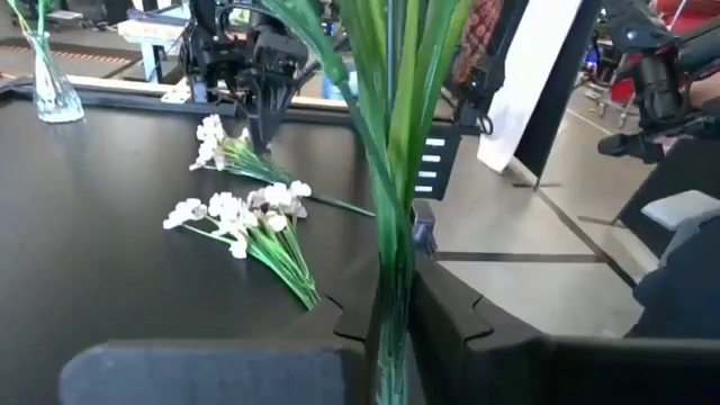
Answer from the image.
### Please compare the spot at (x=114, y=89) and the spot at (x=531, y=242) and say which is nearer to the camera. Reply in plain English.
In the comparison between the spot at (x=114, y=89) and the spot at (x=531, y=242), the closer to the camera is the spot at (x=114, y=89).

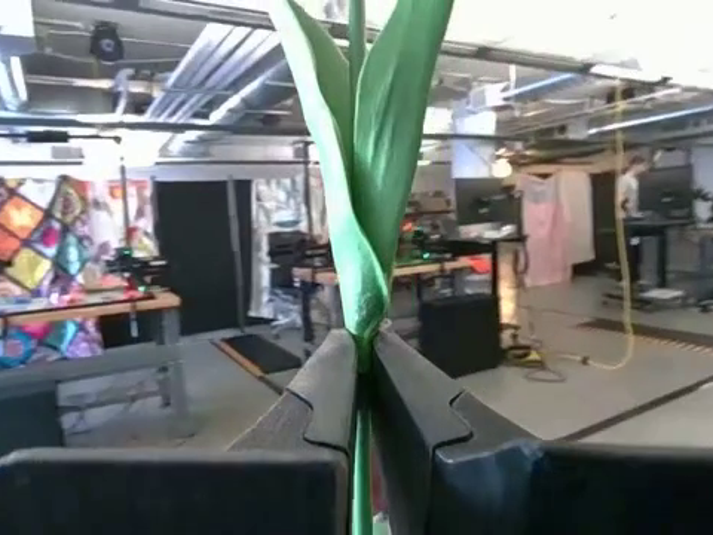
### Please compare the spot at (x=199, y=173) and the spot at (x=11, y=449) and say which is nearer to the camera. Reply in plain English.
In the comparison between the spot at (x=199, y=173) and the spot at (x=11, y=449), the closer to the camera is the spot at (x=11, y=449).

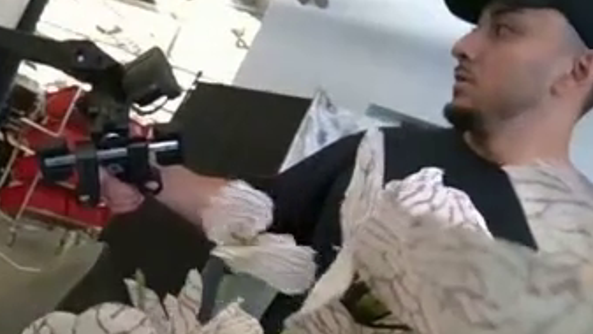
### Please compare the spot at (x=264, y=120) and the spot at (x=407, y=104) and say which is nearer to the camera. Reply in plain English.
In the comparison between the spot at (x=264, y=120) and the spot at (x=407, y=104), the closer to the camera is the spot at (x=264, y=120).

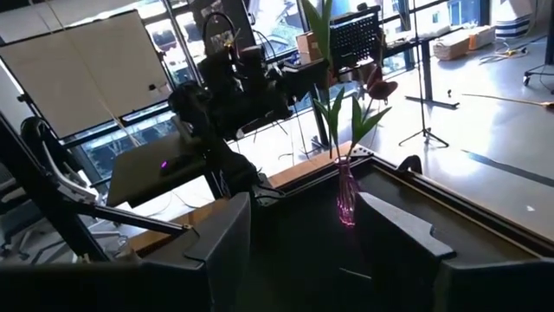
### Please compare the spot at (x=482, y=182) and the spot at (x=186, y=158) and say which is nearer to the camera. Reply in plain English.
In the comparison between the spot at (x=482, y=182) and the spot at (x=186, y=158), the closer to the camera is the spot at (x=186, y=158).

